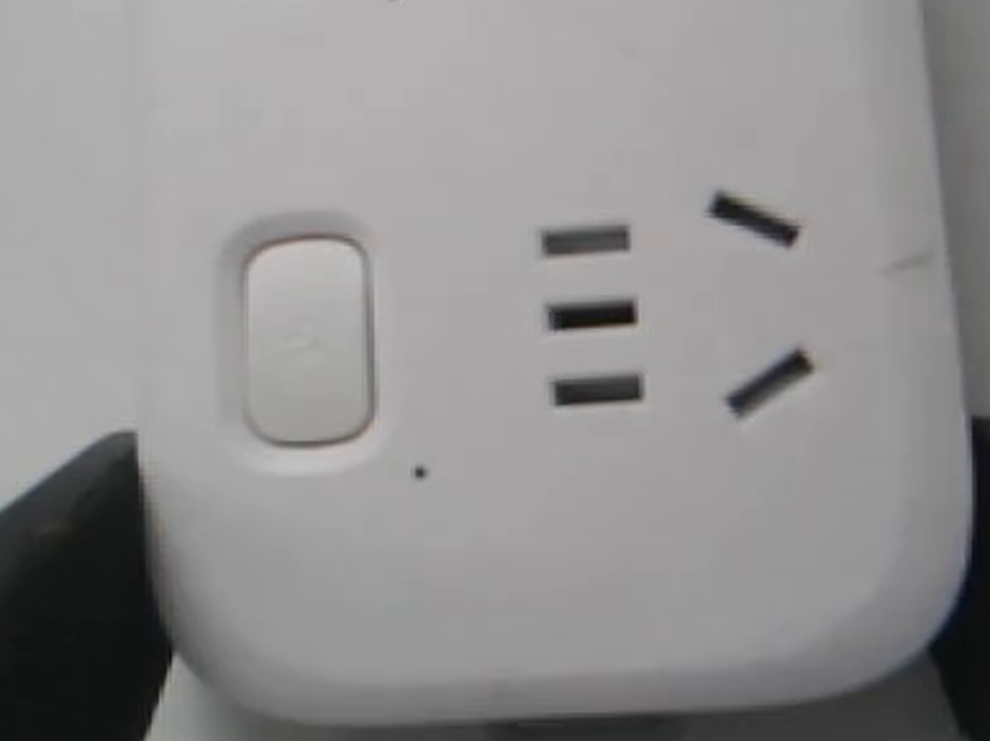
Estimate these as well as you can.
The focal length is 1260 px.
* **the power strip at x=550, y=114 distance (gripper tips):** 4 cm
